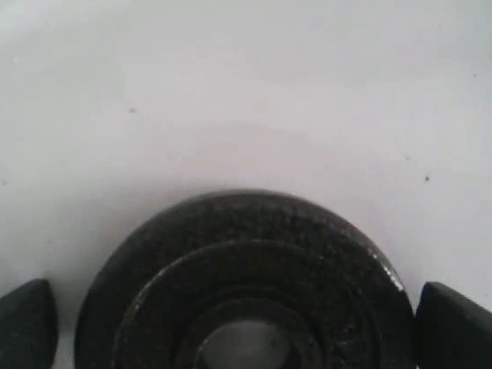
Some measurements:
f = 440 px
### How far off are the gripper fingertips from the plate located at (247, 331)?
8 millimetres.

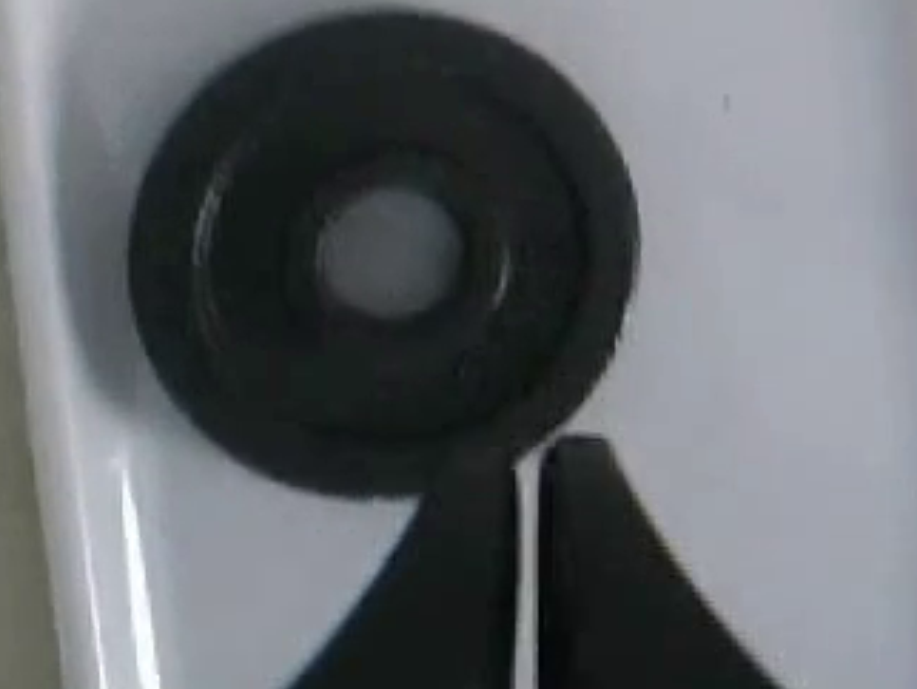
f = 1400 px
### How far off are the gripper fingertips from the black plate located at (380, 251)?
140 millimetres.

